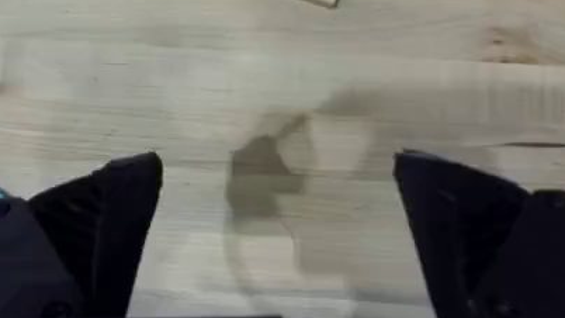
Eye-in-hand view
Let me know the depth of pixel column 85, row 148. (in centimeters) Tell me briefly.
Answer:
Depth: 38.9 cm.
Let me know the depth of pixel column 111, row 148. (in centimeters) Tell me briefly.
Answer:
Depth: 38.8 cm.
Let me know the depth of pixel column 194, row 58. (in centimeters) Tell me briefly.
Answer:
Depth: 38.2 cm.
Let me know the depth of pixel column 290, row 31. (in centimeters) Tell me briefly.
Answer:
Depth: 37.8 cm.
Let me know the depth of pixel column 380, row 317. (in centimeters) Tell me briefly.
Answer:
Depth: 38.3 cm.
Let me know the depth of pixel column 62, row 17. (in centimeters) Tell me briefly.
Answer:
Depth: 38.6 cm.
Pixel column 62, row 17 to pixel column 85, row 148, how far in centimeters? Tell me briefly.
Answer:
10.2 cm or so.
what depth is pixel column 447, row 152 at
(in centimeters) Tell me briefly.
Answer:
Approximately 37.6 cm.
